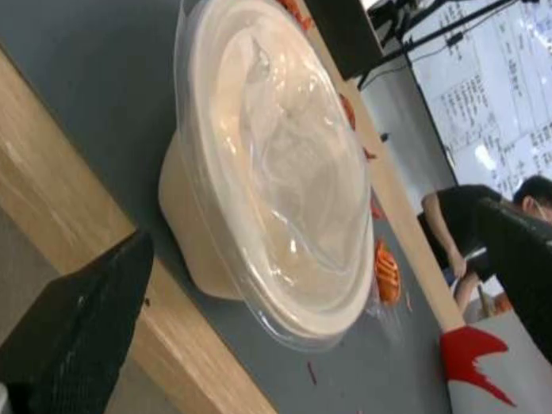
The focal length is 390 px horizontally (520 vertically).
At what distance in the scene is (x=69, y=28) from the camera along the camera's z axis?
0.592 feet

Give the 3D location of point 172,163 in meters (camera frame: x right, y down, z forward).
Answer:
(-0.047, -0.015, 0.175)

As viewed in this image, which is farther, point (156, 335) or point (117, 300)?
point (156, 335)

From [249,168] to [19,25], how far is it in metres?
0.107

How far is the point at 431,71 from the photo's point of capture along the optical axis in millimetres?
2537

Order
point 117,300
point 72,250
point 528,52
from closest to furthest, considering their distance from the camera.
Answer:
point 117,300 → point 72,250 → point 528,52

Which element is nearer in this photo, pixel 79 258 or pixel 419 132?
pixel 79 258

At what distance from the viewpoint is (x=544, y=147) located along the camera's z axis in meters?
2.667

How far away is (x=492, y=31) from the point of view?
236.6cm

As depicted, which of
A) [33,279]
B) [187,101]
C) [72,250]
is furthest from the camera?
[33,279]

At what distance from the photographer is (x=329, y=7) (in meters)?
0.624

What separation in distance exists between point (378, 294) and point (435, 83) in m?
2.460

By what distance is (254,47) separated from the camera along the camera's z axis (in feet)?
0.617

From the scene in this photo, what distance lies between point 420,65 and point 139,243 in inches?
106.82

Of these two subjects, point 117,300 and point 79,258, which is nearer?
point 117,300

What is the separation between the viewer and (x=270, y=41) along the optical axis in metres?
0.233

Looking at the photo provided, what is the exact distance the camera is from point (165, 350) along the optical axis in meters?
0.174

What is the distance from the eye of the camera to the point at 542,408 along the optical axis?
0.489m

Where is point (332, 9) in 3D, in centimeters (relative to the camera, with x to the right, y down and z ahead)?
(9.3, -24.2, 62.5)

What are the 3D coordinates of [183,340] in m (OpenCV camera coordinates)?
(-0.043, 0.047, 0.181)

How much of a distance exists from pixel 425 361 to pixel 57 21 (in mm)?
517

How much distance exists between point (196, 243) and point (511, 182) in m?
3.196
